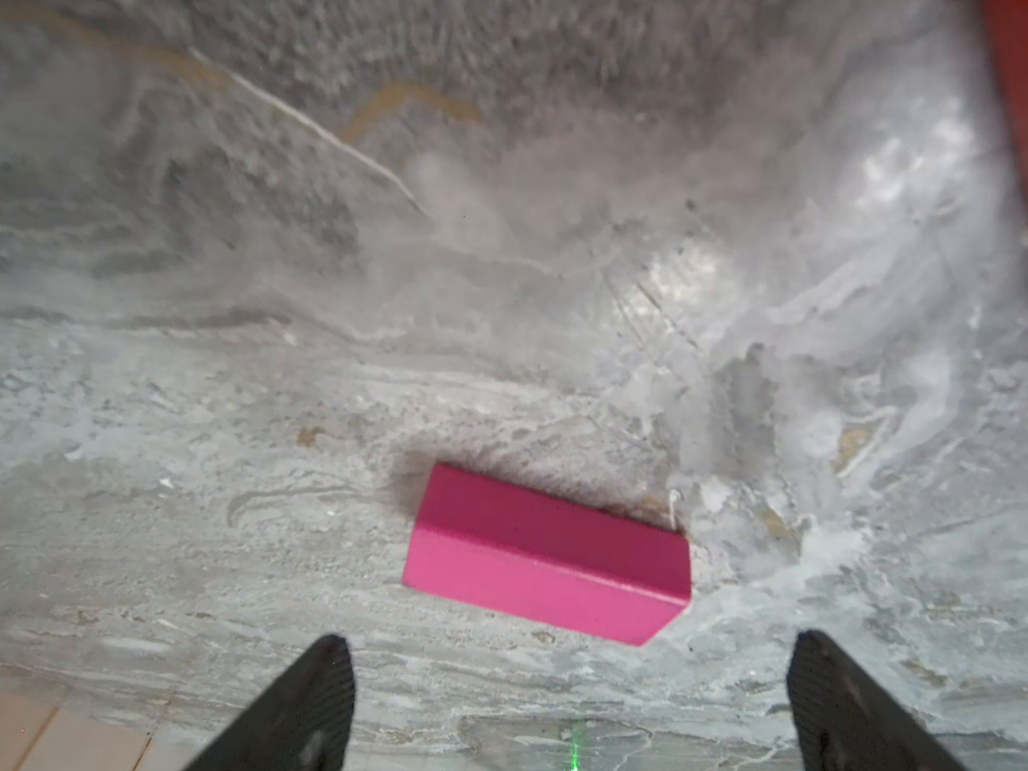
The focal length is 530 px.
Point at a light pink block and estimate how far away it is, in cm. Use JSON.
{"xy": [514, 552], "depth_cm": 10.7}
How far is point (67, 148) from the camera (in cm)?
7.5
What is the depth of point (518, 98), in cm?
6.4
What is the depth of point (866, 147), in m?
0.064
